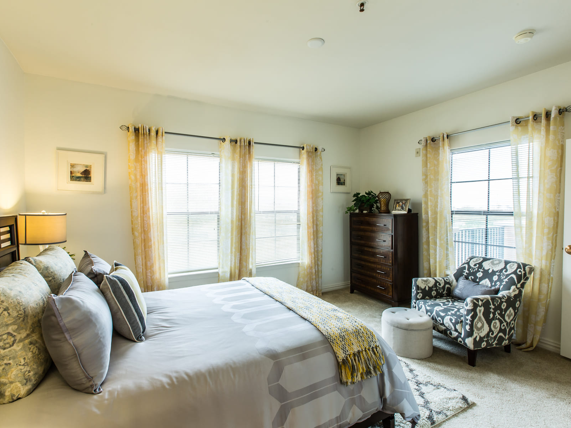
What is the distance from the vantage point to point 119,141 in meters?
3.21

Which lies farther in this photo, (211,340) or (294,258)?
(294,258)

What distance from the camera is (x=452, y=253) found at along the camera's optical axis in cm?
371

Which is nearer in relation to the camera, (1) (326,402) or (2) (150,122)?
(1) (326,402)

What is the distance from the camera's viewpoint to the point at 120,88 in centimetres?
320

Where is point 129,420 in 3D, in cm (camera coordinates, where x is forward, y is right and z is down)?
(110, -61, 81)

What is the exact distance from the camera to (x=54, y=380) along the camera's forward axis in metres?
1.19

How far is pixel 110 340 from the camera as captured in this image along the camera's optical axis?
1.33 meters

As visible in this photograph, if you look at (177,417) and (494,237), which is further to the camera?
(494,237)

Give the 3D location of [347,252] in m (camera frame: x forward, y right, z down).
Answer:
(4.97, 1.04, 0.66)

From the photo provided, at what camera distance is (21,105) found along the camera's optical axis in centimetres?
265

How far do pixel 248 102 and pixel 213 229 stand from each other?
67.6 inches

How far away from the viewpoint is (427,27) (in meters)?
2.21

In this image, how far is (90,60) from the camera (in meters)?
2.56

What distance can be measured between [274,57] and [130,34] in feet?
3.85

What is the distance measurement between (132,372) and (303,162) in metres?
3.64

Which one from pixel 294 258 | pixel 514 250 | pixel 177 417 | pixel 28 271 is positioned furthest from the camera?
pixel 294 258

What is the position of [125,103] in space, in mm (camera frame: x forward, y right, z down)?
(3224, -1835, -1265)

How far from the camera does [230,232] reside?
150 inches

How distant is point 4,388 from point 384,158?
15.6ft

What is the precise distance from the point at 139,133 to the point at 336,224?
3195 mm

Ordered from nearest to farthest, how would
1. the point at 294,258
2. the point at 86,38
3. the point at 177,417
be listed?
the point at 177,417
the point at 86,38
the point at 294,258

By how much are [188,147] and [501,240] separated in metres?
3.80
